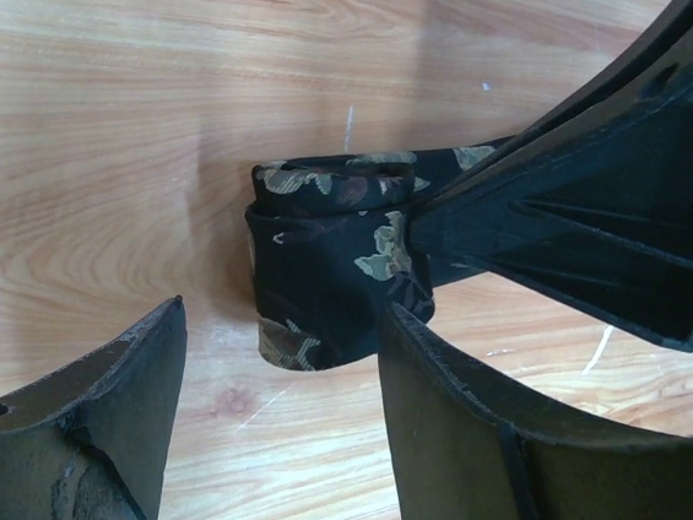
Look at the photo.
how far from the fabric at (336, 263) are the gripper tips right now
A) 0.02 m
B) 0.01 m

A) 0.02 m

